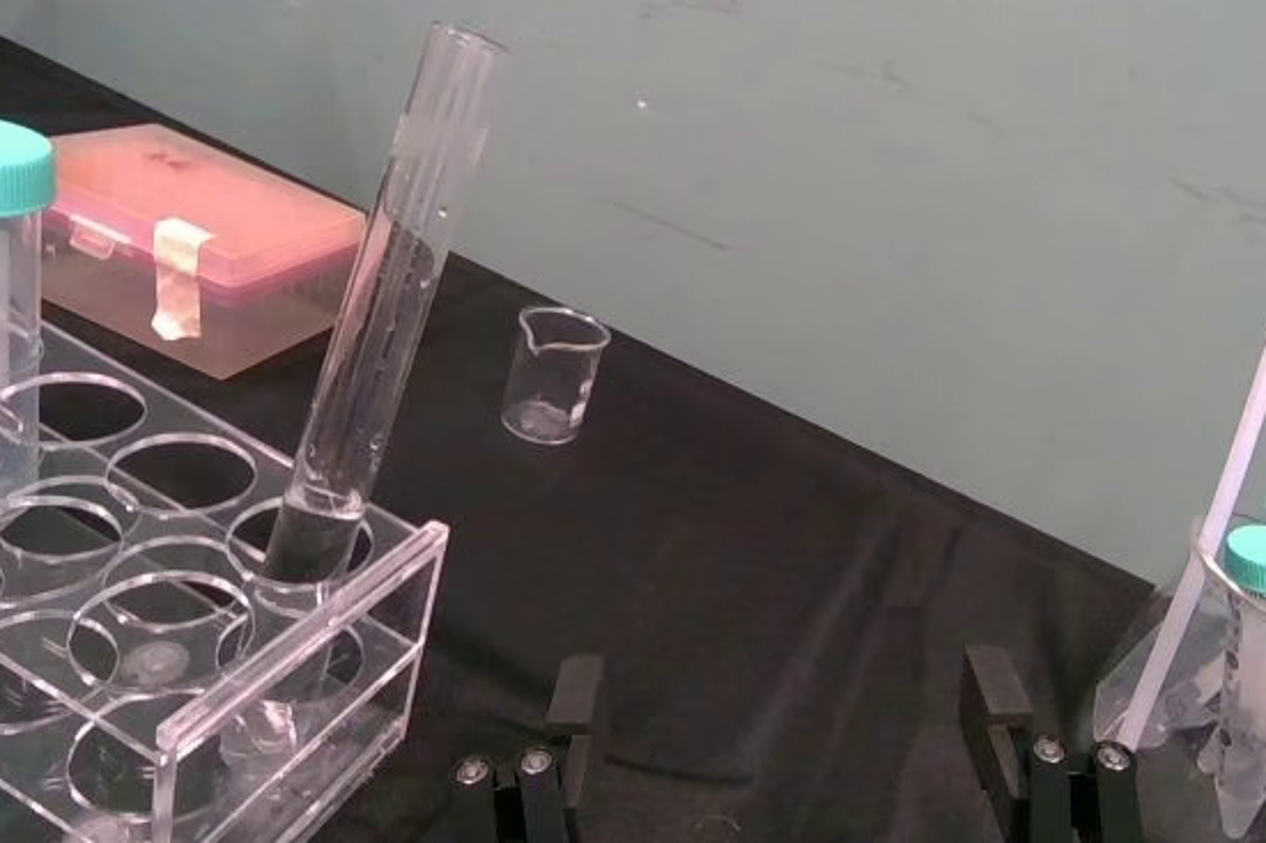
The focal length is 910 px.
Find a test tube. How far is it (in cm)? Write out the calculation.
Location: (444, 120)
Edge pixels: (295, 582), (475, 32)
Apparent size = √((475 - 295)² + (582 - 32)²) = 579 px
Real size ≈ 13.0 cm
Distance from the camera = focal length × real size / apparent size = 910 × 13.0 / 579 = 20.4 cm
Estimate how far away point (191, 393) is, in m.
0.35
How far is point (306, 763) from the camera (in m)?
0.23
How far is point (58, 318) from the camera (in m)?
0.36
